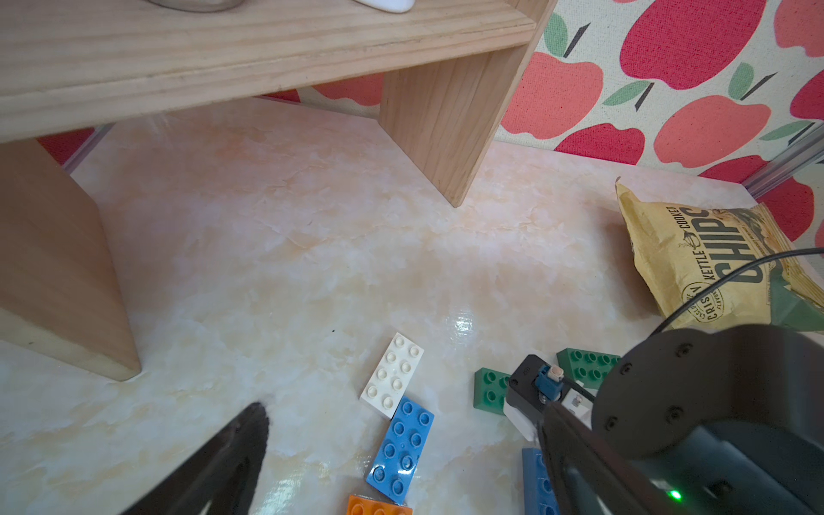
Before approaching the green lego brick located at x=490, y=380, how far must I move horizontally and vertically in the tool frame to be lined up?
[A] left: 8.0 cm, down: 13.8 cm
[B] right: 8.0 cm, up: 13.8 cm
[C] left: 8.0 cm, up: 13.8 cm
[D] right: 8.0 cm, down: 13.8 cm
D
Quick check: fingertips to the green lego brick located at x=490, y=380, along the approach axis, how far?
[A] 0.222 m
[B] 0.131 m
B
